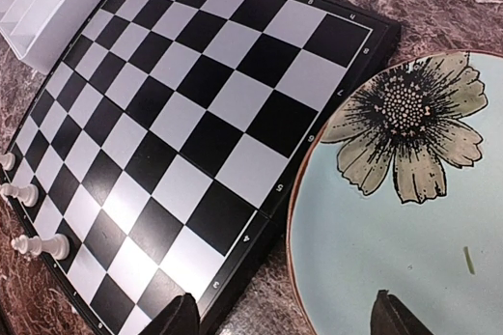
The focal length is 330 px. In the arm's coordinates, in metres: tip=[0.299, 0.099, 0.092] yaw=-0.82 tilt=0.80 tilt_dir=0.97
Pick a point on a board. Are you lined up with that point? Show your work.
Board: pixel (167, 132)
Where the gripper would land if it went straight down: (315, 291)
Gap right in the picture ≈ -0.093 m
Gap up in the picture ≈ 0.094 m
Picture right, in the arm's axes = (cos(yaw), sin(yaw)) = (cos(-0.82), sin(-0.82)) = (0.682, -0.731)
Picture up, in the arm's axes = (-sin(yaw), cos(yaw)) = (0.731, 0.682)
Move = gap right × picture right + gap up × picture up = -0.093 × (0.682, -0.731) + 0.094 × (0.731, 0.682) = (0.005, 0.132) m
New position = tip + move = (0.299, 0.099) + (0.005, 0.132) = (0.304, 0.231) m
Distance to move = √(0.005² + 0.132²) = 0.132 m
Lined up (within 0.02 m)? 0.132 ≥ 0.02, so no
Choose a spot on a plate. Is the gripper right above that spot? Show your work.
Plate: pixel (445, 190)
Where the gripper would land if it went straight down: (315, 291)
Gap right in the picture ≈ 0.072 m
Gap up in the picture ≈ 0.048 m
Picture right, in the arm's axes = (cos(yaw), sin(yaw)) = (cos(-0.82), sin(-0.82)) = (0.682, -0.731)
Picture up, in the arm's axes = (-sin(yaw), cos(yaw)) = (0.731, 0.682)
Move = gap right × picture right + gap up × picture up = 0.072 × (0.682, -0.731) + 0.048 × (0.731, 0.682) = (0.084, -0.020) m
New position = tip + move = (0.299, 0.099) + (0.084, -0.020) = (0.383, 0.079) m
Distance to move = √(0.084² + (-0.020)²) = 0.086 m
Lined up (within 0.02 m)? 0.086 ≥ 0.02, so no
